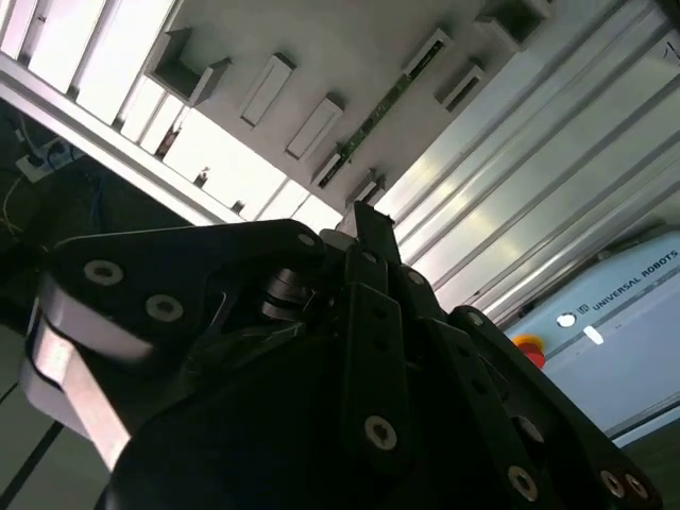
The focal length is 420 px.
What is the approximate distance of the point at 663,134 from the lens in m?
0.33

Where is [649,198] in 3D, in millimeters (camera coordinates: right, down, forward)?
(270, -47, 361)

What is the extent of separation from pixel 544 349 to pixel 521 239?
0.11 meters

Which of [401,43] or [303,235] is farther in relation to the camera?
[401,43]

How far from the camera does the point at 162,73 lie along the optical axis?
0.29 m

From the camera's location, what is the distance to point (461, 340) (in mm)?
101

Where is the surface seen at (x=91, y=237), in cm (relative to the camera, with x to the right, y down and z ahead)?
(-4.8, -0.3, 8.1)

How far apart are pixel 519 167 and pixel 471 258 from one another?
96 mm

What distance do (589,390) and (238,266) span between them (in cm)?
47.2

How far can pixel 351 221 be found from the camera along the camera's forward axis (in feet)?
0.51

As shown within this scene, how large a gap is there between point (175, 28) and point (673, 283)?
0.46 metres

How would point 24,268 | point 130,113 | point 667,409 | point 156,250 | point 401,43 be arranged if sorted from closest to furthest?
1. point 156,250
2. point 401,43
3. point 130,113
4. point 667,409
5. point 24,268

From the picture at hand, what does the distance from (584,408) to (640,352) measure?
0.295ft

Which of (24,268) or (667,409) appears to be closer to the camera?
(667,409)

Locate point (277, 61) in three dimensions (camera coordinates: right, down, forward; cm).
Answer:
(-4.4, -13.7, 30.1)

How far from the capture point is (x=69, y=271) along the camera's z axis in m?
0.07

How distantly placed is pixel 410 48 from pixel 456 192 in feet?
0.42

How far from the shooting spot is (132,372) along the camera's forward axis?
0.236 feet

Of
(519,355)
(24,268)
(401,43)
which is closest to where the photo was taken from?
(519,355)

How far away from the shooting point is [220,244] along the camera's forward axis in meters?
0.10

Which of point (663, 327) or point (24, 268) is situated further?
point (24, 268)

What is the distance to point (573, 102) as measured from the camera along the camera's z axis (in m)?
0.32

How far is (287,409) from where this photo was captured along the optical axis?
0.231 ft
